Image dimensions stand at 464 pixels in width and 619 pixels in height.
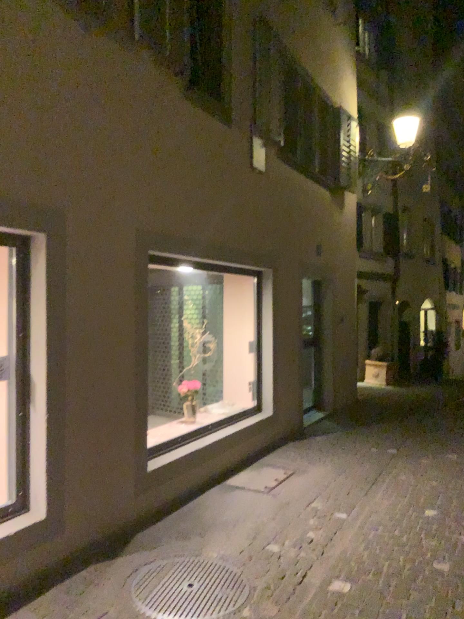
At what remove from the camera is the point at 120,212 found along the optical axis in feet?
12.2

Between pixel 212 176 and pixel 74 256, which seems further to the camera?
pixel 212 176

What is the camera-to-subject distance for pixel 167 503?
4.20 meters

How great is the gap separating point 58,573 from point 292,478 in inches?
96.6

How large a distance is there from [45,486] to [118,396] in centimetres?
79

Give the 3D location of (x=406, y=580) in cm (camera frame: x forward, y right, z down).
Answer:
(307, 104, 165)

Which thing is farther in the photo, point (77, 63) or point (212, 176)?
point (212, 176)

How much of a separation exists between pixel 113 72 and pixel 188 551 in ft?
10.9

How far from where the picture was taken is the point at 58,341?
10.4 feet

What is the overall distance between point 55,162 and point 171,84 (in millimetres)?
1602

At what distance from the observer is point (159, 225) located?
415cm

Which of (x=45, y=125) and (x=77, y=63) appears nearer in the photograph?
(x=45, y=125)

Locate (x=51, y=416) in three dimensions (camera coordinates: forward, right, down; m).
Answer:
(3.11, -1.08, 0.68)

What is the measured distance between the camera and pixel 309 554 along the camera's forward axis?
3.42m

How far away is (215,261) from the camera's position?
16.2 feet

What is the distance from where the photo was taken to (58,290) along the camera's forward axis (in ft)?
10.4

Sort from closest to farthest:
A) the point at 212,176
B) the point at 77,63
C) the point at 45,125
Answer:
the point at 45,125 < the point at 77,63 < the point at 212,176

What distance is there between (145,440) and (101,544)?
0.85 m

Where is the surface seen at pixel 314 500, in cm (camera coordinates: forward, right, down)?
(439, 70, 167)

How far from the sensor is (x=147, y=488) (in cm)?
395

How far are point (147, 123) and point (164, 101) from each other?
344 millimetres

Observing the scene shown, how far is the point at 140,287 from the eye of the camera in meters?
3.84

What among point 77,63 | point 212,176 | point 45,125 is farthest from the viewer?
point 212,176
